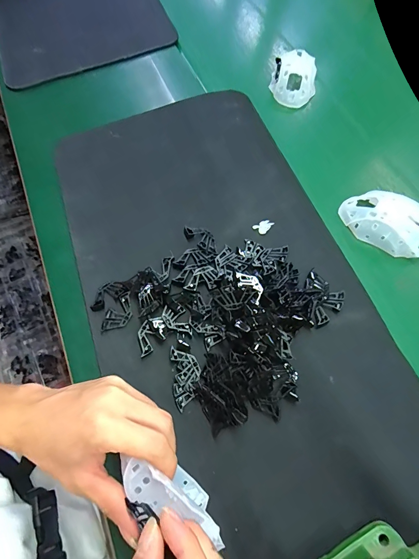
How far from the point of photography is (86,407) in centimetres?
22.2

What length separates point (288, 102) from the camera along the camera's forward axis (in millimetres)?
466

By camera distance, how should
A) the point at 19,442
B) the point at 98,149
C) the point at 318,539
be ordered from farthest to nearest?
the point at 98,149 > the point at 318,539 > the point at 19,442

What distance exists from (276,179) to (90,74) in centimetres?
37.2

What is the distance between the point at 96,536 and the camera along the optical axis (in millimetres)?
328

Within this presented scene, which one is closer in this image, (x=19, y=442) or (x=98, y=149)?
(x=19, y=442)

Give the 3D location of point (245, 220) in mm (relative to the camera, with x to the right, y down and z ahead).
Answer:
(46, -74, 378)

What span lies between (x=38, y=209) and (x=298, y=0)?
1.07 metres

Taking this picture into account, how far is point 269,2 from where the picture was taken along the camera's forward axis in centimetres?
95.4

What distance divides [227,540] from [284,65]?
1.928ft

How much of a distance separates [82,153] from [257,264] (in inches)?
11.82

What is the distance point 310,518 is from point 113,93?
620 millimetres

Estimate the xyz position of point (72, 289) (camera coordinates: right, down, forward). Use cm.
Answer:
(-16.8, 1.2, 37.0)

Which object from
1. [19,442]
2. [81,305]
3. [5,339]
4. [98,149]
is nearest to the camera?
[19,442]

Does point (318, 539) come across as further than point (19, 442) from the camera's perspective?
Yes

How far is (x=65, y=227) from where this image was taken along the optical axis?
39.5 centimetres

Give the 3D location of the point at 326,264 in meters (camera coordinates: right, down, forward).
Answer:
(0.134, -0.017, 0.344)

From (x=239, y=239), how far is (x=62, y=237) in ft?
0.75

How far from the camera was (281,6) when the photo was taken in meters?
0.96

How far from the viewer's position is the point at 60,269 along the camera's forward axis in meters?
0.39

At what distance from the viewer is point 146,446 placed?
0.701ft

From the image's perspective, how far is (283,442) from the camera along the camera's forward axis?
0.28 metres

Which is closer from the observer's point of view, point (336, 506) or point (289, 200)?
point (336, 506)
